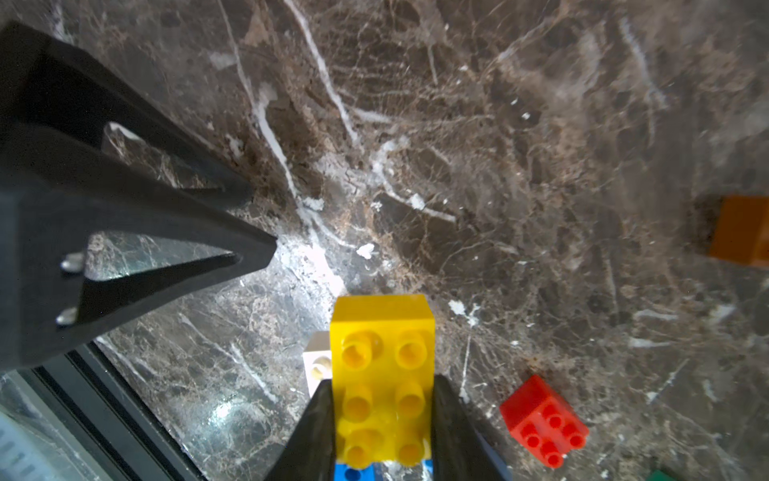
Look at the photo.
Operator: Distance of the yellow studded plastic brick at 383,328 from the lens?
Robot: roughly 8.1 cm
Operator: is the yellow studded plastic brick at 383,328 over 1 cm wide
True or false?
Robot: true
